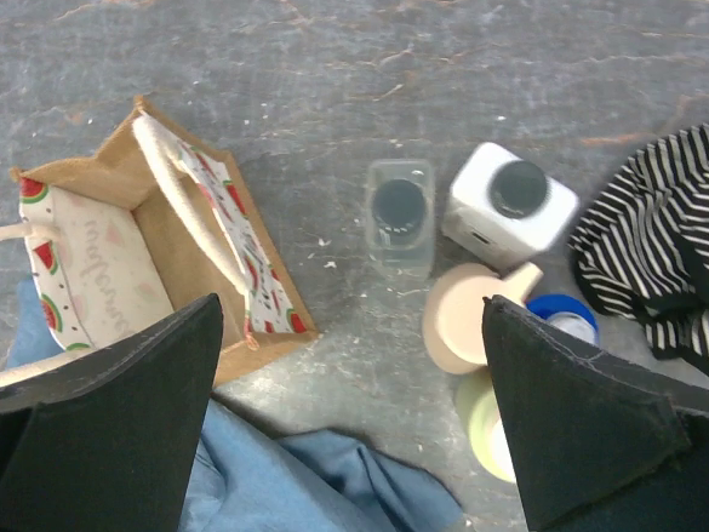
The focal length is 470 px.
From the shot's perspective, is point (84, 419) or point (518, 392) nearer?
point (84, 419)

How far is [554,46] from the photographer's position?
1.555 feet

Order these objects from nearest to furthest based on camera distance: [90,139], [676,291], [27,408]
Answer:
1. [27,408]
2. [676,291]
3. [90,139]

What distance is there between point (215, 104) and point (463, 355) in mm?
408

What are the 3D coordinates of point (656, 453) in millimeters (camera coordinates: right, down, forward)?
(42, 26, 66)

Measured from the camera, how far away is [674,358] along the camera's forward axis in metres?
0.416

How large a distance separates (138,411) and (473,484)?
42.2 centimetres

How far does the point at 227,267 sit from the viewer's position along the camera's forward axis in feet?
1.043

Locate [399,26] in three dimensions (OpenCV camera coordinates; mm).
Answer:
(48, -257, 499)

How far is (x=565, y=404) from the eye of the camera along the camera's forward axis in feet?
0.307

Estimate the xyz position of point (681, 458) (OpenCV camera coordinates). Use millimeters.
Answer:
(42, 25, 61)

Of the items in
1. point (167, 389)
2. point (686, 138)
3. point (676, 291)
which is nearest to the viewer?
point (167, 389)

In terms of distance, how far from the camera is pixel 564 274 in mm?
451

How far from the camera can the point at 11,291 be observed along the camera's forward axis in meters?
0.533

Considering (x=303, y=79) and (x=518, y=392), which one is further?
(x=303, y=79)

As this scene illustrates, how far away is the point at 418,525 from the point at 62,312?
1.174 ft

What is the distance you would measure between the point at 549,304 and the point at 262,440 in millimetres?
293

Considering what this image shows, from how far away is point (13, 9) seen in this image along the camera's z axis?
1.876 ft

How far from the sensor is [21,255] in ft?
1.758

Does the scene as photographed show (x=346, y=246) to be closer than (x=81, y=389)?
No

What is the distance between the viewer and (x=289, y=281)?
1.569 feet

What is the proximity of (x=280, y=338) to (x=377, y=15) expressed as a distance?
1.192 ft

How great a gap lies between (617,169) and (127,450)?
48.9cm
